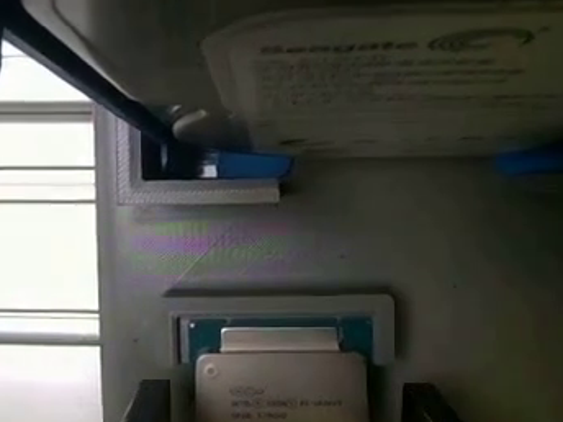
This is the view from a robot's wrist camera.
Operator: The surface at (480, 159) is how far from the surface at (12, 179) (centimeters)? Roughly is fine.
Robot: 12 cm
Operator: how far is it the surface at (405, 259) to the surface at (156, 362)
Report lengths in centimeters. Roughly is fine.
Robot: 7 cm
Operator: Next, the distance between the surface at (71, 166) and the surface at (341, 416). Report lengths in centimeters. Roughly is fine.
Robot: 10 cm
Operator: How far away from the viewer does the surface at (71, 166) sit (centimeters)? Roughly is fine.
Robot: 17 cm
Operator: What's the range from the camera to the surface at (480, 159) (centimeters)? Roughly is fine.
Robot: 17 cm
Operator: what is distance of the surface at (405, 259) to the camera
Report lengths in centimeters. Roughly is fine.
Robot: 17 cm
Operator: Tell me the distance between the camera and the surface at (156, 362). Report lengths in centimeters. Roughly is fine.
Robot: 17 cm
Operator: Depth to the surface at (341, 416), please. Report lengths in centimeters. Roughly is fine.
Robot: 15 cm
